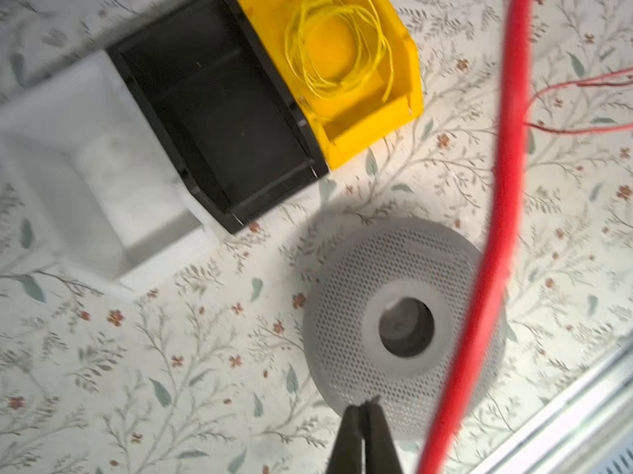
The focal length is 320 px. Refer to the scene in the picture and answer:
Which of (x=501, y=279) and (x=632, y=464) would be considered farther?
(x=632, y=464)

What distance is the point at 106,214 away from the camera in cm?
38.7

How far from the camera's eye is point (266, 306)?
37.5cm

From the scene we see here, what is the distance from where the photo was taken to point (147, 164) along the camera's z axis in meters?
0.385

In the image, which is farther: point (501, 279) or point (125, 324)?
point (125, 324)

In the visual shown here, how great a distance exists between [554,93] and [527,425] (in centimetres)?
38.0

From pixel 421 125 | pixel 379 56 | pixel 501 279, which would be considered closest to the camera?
pixel 501 279

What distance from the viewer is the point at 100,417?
1.255 ft

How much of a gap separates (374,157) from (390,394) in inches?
9.42

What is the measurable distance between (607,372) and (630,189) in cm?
21.4

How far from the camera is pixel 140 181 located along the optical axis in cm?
38.6

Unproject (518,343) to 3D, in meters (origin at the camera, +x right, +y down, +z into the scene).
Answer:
(0.242, 0.119, 0.353)

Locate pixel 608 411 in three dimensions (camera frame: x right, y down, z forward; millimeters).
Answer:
(357, 200, 343)

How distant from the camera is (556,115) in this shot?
358 millimetres

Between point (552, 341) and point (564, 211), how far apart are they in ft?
0.488

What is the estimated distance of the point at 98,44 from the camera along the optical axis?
0.395 metres

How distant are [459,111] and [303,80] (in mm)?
185

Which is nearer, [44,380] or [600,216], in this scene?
[600,216]

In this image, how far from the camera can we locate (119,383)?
0.383 m

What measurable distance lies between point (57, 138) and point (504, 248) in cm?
42.7

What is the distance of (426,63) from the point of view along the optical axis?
14.60 inches

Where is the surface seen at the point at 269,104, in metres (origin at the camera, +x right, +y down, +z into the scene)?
(-0.049, -0.140, 0.377)

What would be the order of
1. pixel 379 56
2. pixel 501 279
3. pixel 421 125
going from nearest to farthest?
pixel 501 279, pixel 379 56, pixel 421 125
